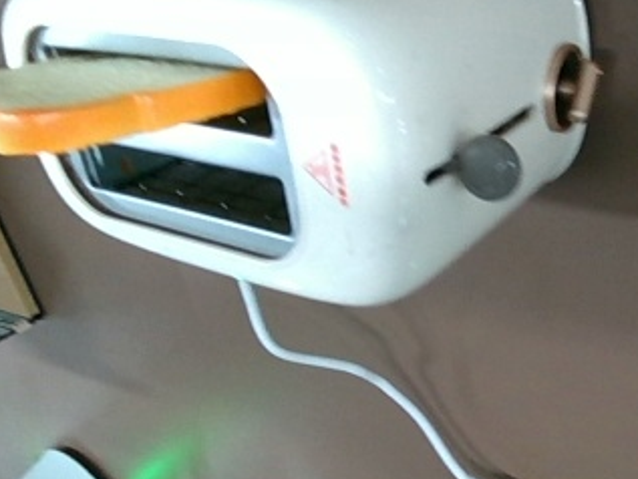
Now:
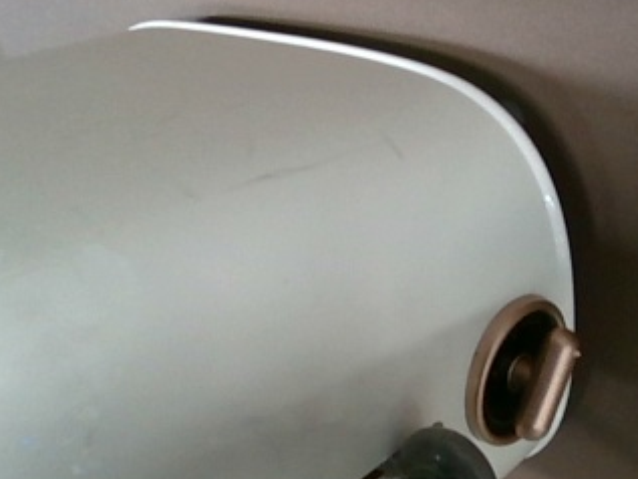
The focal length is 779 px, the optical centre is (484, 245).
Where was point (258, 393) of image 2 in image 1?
[467, 56]
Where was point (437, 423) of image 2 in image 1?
[532, 106]
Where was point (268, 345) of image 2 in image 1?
[468, 34]
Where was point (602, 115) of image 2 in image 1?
out of view
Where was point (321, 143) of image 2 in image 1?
out of view
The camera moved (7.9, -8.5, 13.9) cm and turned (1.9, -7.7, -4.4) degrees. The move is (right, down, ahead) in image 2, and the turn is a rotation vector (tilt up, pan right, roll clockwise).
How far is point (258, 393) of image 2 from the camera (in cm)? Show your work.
Same point in image 1: (467, 56)
Lens distortion: small
Corrected for the turn = (467, 56) rotated by (-1.9, 7.7, 4.4) degrees = (585, 85)
Shift in x = 585 - 258 = 327 px
Pixels from centre = 585 - 484 = 101 px
Depth = (focal length * move right - pixels from centre * move ahead) / shift = (779 * 7.9 - 101 * 13.9) / 327 = (6154.1 - 1403.9) / 327 = 4750.2 / 327 = 14.5 cm
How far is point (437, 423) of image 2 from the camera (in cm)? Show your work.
Same point in image 1: (532, 106)
Lens distortion: small
Corrected for the turn = (532, 106) rotated by (-1.9, 7.7, 4.4) degrees = (648, 138)
Shift in y = 138 - 423 = -285 px
Pixels from centre = 138 - 245 = -107 px
Depth = (focal length * move down - pixels from centre * move ahead) / shift = (779 * (-8.5) - (-107) * 13.9) / (-285) = (-6621.5 - (-1487.3)) / (-285) = -5134.2 / (-285) = 18.0 cm
